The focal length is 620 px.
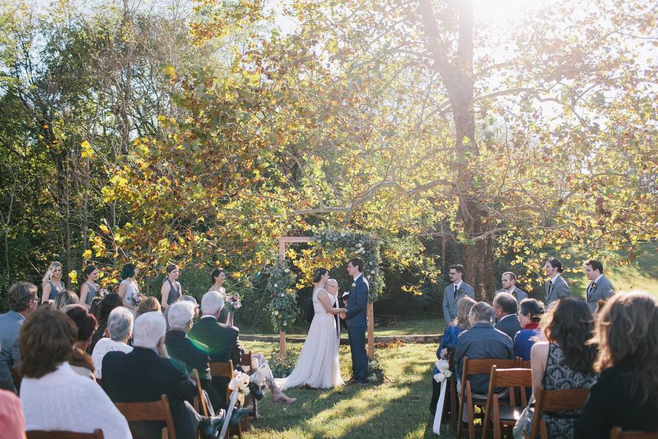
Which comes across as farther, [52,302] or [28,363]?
[52,302]

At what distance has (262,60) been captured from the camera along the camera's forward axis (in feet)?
31.9

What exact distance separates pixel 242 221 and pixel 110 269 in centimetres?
332

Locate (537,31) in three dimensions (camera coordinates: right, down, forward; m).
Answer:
(3.65, -3.29, 10.82)

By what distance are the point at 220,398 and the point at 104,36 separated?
57.3ft

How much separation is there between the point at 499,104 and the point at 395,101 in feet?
6.38

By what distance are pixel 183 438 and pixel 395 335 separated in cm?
1408

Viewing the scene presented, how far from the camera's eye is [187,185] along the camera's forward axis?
32.3 feet

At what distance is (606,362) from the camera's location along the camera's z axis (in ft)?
10.6

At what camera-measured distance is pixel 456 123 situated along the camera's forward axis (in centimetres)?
1041

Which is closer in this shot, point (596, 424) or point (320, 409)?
point (596, 424)

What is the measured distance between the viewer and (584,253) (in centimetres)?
1045

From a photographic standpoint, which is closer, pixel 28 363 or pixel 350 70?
pixel 28 363

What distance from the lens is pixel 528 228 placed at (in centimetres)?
1070

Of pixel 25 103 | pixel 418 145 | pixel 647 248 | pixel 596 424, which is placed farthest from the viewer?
pixel 647 248

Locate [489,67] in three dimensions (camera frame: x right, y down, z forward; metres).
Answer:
(2.81, -2.66, 10.77)

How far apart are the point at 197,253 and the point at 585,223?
644cm

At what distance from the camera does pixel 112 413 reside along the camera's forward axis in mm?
3336

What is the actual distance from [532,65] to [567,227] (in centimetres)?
297

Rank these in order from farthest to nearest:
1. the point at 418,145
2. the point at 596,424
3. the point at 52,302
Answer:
1. the point at 418,145
2. the point at 52,302
3. the point at 596,424

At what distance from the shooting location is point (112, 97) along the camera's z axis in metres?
20.0

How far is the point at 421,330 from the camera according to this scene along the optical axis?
800 inches

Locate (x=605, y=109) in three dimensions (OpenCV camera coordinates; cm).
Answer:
(431, -171, 960)
